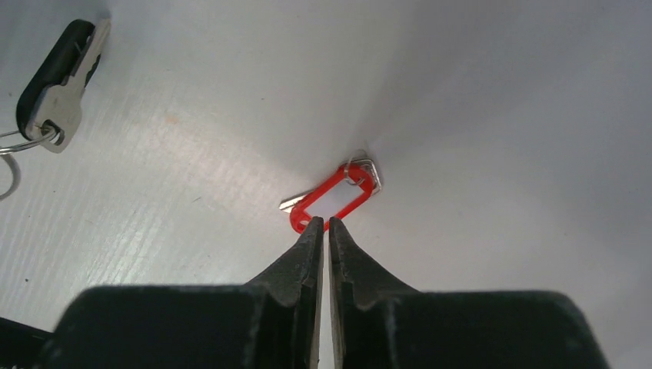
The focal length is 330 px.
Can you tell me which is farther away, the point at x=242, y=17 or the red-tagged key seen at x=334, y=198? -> the red-tagged key seen at x=334, y=198
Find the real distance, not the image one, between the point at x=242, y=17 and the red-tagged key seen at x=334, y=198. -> 9.2 cm
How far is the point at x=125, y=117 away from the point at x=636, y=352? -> 38.7 cm
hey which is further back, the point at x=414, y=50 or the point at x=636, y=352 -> the point at x=636, y=352
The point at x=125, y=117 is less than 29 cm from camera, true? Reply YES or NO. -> YES
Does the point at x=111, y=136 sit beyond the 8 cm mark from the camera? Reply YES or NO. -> YES
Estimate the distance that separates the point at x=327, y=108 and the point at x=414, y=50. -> 4.4 cm
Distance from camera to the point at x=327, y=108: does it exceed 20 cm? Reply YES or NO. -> NO
